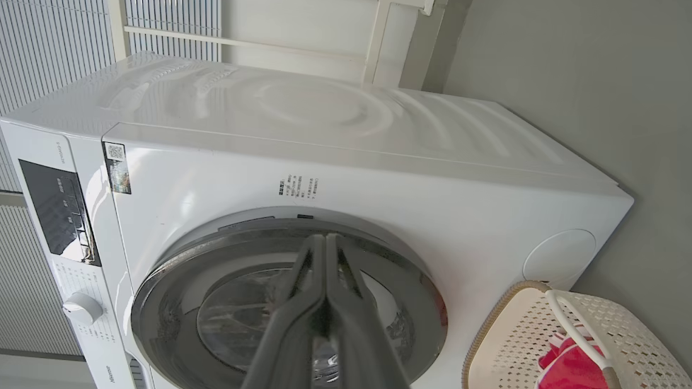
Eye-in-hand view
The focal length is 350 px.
the dial at (83, 307) z distance from camera ... 51 centimeters
point (518, 76) vs the dark panel at (56, 206) depth delta ... 44 centimeters
point (8, 129) distance from lens ... 39 centimeters
distance camera to point (49, 71) ... 131 centimeters
sensor-to-point (601, 2) distance ... 67 centimeters
greater camera distance (point (533, 196), point (579, 102)) ... Point (579, 102)
point (253, 194) depth from viewpoint ... 45 centimeters
d(point (579, 102), the dial at (83, 307)) ... 94 centimeters
